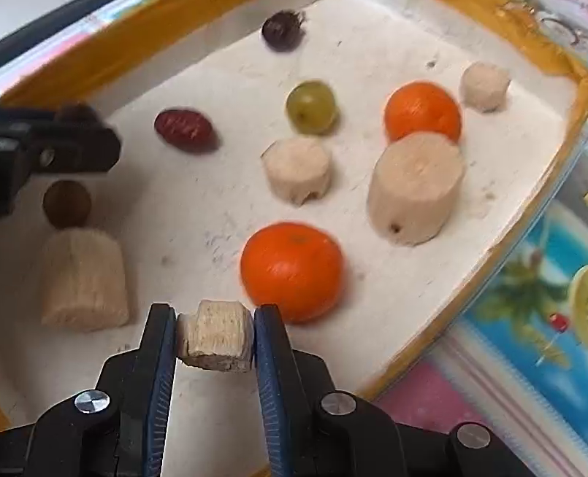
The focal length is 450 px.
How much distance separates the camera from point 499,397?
5.67 inches

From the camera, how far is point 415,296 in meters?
0.163

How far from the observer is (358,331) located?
156mm

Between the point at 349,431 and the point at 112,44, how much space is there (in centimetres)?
19.5

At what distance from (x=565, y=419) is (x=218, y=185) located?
174mm

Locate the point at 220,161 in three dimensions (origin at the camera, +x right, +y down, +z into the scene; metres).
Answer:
(-0.032, -0.034, 0.196)

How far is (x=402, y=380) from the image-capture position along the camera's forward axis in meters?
0.149

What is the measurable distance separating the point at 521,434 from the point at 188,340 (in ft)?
0.402

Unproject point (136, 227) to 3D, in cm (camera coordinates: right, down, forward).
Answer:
(-6.5, -0.4, 17.8)

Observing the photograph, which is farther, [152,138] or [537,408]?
[152,138]

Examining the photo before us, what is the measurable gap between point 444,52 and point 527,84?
52mm

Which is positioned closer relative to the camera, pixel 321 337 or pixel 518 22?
pixel 321 337

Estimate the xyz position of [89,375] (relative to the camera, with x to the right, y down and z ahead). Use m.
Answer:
(-0.071, 0.051, 0.144)

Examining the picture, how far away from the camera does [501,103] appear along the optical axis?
0.679 ft

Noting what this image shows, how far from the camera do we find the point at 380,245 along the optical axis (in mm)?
175

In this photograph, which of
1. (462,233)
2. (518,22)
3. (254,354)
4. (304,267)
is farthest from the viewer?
(518,22)

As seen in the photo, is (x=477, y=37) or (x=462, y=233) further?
(x=477, y=37)

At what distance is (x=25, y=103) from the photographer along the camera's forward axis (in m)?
0.172

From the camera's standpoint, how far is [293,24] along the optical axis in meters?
0.227

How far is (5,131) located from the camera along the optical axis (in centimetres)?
10.7

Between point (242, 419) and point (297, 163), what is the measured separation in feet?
0.324

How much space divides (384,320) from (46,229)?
146mm

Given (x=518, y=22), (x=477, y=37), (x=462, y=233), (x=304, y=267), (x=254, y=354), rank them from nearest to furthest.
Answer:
(x=254, y=354)
(x=304, y=267)
(x=462, y=233)
(x=518, y=22)
(x=477, y=37)
